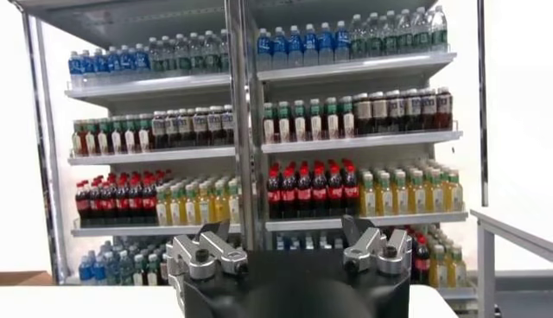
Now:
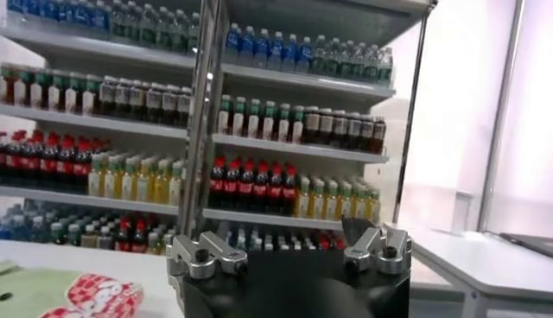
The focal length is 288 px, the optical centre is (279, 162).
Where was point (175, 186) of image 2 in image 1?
[235, 203]
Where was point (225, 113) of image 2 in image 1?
[270, 121]
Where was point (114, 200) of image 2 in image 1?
[182, 227]
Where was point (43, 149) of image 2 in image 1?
[116, 189]
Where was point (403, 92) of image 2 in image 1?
[465, 53]
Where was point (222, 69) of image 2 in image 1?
[259, 78]
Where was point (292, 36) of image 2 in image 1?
[324, 25]
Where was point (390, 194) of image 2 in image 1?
[473, 174]
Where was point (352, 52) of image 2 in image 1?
[394, 23]
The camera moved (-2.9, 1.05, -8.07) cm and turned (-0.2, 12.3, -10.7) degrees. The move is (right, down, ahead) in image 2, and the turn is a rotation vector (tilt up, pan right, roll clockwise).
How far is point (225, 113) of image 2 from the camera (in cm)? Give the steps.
Match in image 1: (270, 121)
Lens distortion: small
Without the rotation = (270, 121) rotated by (0.2, -12.3, 10.7) degrees = (215, 112)
Parallax in x = 215 - 225 = -10 px
Pixels from centre = 215 - 279 = -64 px
Depth = (focal length * move right - pixels from centre * move ahead) / parallax = (288 * (-2.9) - (-64) * (-8.07)) / (-10) = (-835.2 - 516.48) / (-10) = -1351.68 / (-10) = 135.2 cm
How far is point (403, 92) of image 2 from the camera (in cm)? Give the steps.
Match in image 1: (465, 53)
Lens distortion: small
Without the rotation = (465, 53) rotated by (0.2, -12.3, 10.7) degrees = (402, 91)
Parallax in x = 402 - 403 = -1 px, too small to triangulate
Depth by eye: about 192.1 cm
